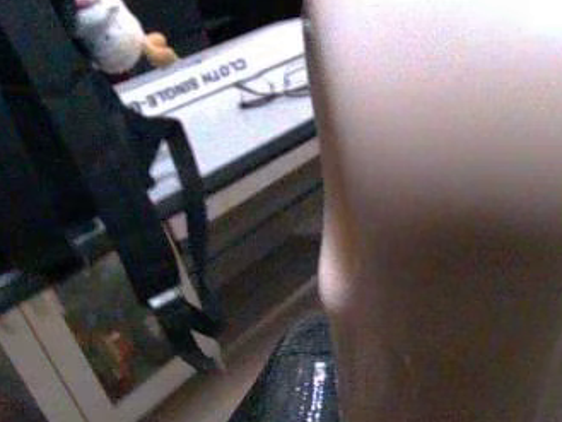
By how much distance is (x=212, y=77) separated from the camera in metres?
1.118

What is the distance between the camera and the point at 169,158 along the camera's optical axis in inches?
28.16

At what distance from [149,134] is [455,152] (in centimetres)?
66.0

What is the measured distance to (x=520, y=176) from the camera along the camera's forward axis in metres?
0.049

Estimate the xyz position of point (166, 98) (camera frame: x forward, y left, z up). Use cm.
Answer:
(108.1, 16.6, 16.4)

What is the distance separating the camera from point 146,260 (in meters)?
0.591

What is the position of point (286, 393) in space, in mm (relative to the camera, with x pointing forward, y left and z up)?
(66, -1, -18)

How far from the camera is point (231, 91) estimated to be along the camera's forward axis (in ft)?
3.456

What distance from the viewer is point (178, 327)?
59.9cm

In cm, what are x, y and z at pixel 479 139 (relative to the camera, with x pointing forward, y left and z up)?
(4.9, -1.4, 0.5)

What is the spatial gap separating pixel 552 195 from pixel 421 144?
0.010 m

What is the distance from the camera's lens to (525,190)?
0.161 ft

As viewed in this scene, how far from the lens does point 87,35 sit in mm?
697

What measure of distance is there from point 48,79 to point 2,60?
0.033 m

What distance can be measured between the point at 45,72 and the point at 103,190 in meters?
0.096

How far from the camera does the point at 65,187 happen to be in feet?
1.924
